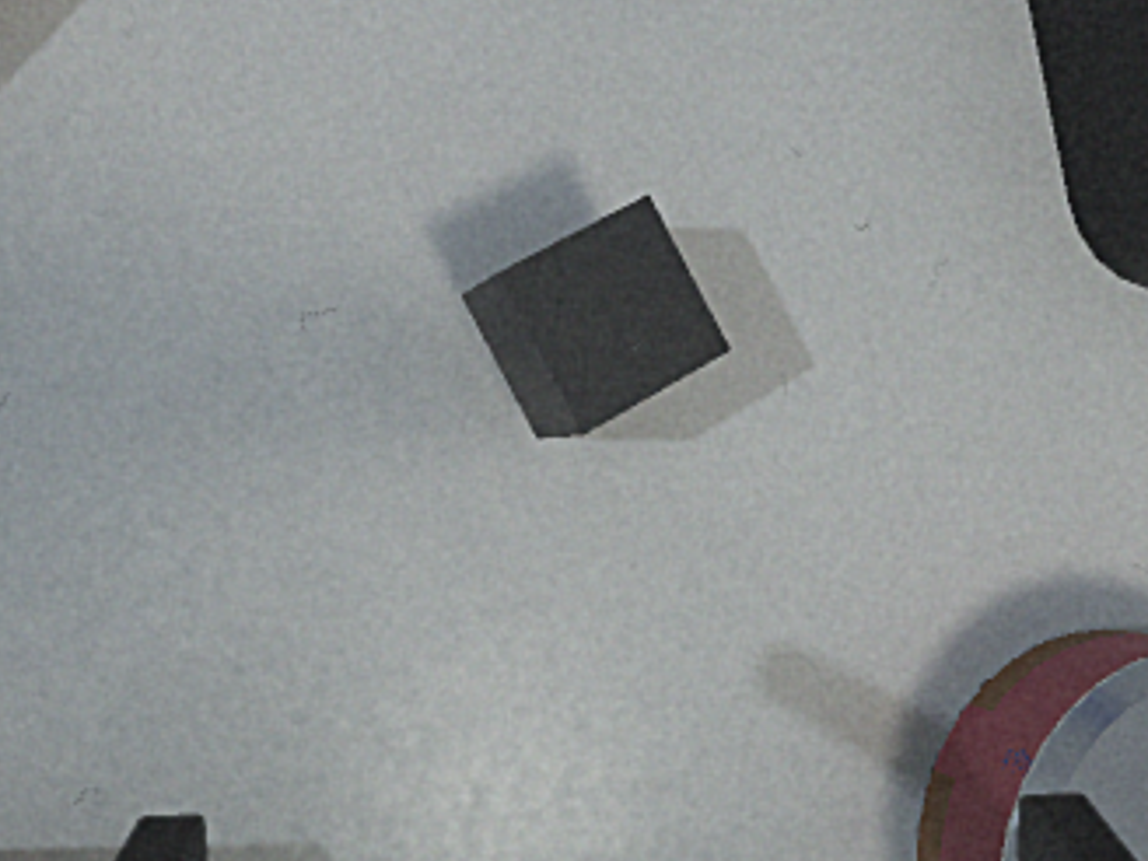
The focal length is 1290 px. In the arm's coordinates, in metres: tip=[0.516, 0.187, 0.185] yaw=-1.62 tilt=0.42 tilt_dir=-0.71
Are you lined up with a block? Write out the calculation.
Block: at (596, 323)
Where the gripper would land: (410, 655)
Error right in the picture ≈ 0.025 m
Error up in the picture ≈ 0.055 m
Picture right, in the arm's axes = (cos(yaw), sin(yaw)) = (cos(-1.62), sin(-1.62)) = (-0.049, -0.999)
Picture up, in the arm's axes = (-sin(yaw), cos(yaw)) = (0.999, -0.049)
Move = error right × picture right + error up × picture up = 0.025 × (-0.049, -0.999) + 0.055 × (0.999, -0.049) = (0.054, -0.028) m
Target = tip + move = (0.516, 0.187) + (0.054, -0.028) = (0.570, 0.159) m
Distance to move = √(0.054² + (-0.028)²) = 0.061 m
Lined up (within 0.02 m)? 0.061 ≥ 0.02, so no
